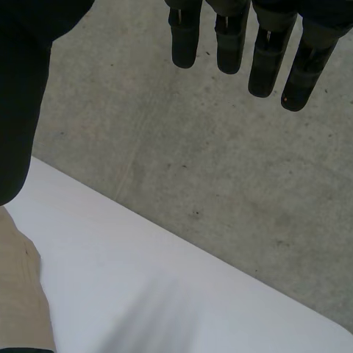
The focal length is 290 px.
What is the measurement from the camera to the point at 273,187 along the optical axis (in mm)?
662

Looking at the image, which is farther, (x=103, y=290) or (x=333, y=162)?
(x=333, y=162)

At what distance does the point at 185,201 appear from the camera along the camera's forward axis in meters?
0.720

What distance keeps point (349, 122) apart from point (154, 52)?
45.7 centimetres

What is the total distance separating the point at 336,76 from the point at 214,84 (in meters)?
0.252

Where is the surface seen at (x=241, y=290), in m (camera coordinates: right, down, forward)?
(0.137, 0.242, 0.615)

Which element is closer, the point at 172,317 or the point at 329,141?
the point at 172,317

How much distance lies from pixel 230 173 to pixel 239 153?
1.99 inches

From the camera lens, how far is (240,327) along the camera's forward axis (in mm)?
496

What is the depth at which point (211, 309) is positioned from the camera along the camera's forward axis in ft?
1.671

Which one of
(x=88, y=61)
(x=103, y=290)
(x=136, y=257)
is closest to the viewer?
(x=103, y=290)

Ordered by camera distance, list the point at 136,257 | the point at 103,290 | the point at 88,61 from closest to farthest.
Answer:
the point at 103,290, the point at 136,257, the point at 88,61

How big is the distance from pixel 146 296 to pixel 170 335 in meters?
0.076

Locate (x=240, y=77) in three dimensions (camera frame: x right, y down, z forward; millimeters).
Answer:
(141, -220, 643)

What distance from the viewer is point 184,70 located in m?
0.671

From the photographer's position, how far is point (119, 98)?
0.722 meters

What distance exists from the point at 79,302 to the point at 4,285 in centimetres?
10.4

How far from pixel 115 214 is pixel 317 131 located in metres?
0.493

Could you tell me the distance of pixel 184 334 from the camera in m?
0.424

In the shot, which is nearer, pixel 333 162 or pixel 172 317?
pixel 172 317

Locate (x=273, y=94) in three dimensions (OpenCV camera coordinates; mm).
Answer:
(210, -179, 631)

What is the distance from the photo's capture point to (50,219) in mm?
554

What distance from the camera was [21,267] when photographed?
36.5cm
